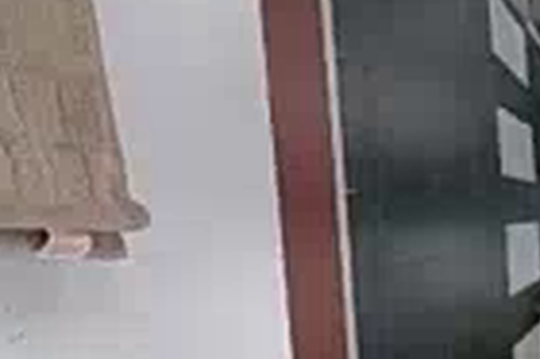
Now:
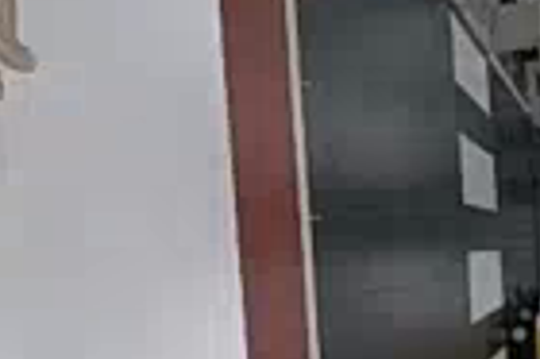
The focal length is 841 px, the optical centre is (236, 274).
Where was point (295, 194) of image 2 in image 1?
[331, 169]
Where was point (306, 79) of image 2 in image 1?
[340, 51]
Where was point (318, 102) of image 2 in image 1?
[352, 75]
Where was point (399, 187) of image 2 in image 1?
[435, 159]
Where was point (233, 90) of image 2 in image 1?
[267, 65]
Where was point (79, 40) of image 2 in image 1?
[120, 17]
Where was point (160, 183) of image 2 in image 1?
[200, 157]
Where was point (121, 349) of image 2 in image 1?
[166, 319]
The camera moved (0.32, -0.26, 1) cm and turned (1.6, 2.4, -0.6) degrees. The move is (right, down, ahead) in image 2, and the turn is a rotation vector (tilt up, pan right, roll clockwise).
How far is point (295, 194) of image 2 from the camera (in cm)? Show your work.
In image 1: (331, 169)
Lens distortion: small
Without the rotation = (331, 169) rotated by (-1.6, -2.4, 0.6) degrees = (296, 194)
Disparity in x = 296 - 295 = 1 px, too small to triangulate
Depth by eye: about 309.5 cm
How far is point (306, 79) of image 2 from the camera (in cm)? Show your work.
In image 1: (340, 51)
Lens distortion: small
Without the rotation = (340, 51) rotated by (-1.6, -2.4, 0.6) degrees = (306, 78)
Disparity in y = 78 - 79 = -1 px, too small to triangulate
Depth by eye: about 329.9 cm
